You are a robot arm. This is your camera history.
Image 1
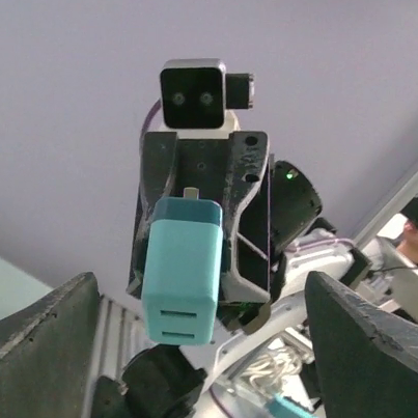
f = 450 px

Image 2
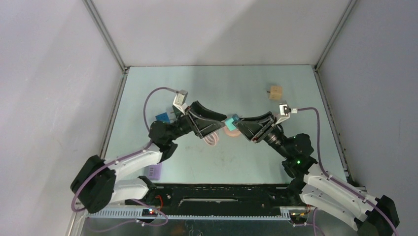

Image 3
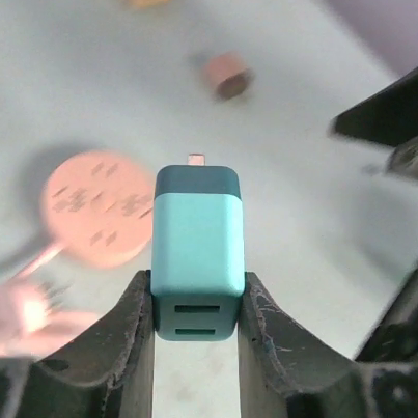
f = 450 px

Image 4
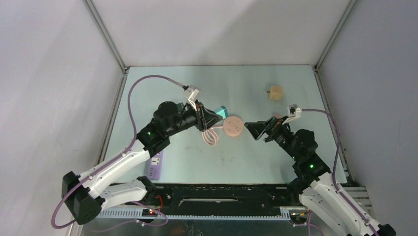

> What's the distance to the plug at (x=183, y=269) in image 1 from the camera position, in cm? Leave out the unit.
15.7
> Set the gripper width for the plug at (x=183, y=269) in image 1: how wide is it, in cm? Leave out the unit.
2.6
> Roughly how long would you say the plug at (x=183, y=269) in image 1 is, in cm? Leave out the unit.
5.6
